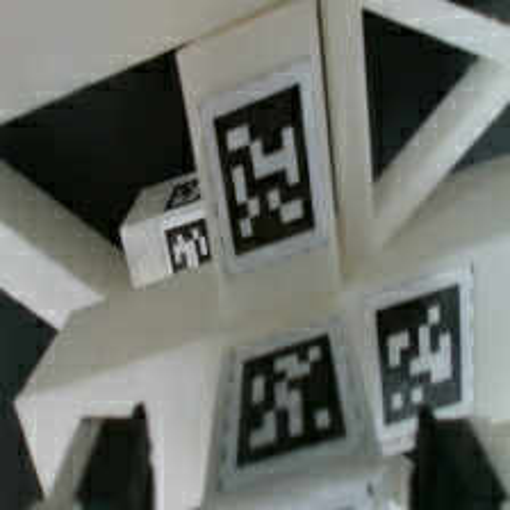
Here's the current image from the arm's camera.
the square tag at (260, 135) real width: 0.03 m.
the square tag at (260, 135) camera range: 0.09 m.
